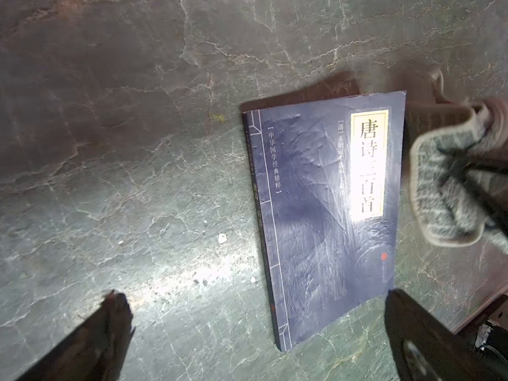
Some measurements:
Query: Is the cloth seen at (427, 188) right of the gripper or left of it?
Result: right
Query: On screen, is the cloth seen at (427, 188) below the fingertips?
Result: no
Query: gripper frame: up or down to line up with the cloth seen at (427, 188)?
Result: down
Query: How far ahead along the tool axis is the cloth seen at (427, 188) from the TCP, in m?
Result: 0.135 meters
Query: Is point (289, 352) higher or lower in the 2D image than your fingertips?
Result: lower
